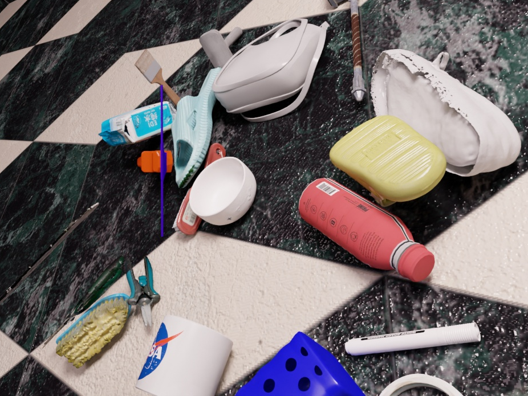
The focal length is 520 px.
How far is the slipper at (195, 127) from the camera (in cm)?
91.5
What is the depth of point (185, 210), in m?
0.839
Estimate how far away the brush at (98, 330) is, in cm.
81.5
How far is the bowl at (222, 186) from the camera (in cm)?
78.5
